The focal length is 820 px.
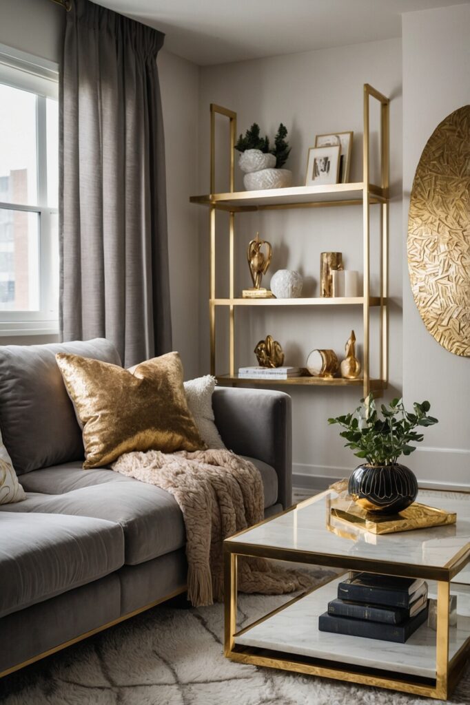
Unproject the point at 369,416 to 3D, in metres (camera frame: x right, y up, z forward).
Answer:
(0.38, -0.18, 2.30)

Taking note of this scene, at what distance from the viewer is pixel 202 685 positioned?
212 centimetres

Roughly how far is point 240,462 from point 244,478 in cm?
9

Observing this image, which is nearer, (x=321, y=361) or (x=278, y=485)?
(x=278, y=485)

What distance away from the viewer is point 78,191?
12.8 ft

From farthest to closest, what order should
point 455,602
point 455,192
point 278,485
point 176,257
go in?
1. point 176,257
2. point 455,192
3. point 278,485
4. point 455,602

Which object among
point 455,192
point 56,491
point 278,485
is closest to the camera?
point 56,491

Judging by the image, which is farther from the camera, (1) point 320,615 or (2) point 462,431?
(2) point 462,431

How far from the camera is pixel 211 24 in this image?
4.32 meters

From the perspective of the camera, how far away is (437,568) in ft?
6.12

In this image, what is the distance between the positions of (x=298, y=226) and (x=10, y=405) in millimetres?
2429

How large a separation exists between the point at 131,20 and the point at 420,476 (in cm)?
282

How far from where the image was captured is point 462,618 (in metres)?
2.37

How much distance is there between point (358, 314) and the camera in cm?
463

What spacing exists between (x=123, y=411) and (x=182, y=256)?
2.17 meters

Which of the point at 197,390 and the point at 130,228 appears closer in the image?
the point at 197,390

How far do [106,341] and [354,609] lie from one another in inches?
68.5

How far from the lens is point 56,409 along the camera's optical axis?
3.01 metres

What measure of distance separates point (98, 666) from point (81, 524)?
0.39 metres

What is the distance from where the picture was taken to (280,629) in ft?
7.38

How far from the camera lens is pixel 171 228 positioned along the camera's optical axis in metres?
4.87

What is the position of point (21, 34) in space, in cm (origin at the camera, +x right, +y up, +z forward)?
(-97, 144, 371)

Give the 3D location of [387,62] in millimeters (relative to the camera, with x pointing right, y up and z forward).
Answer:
(848, 1614, 4547)
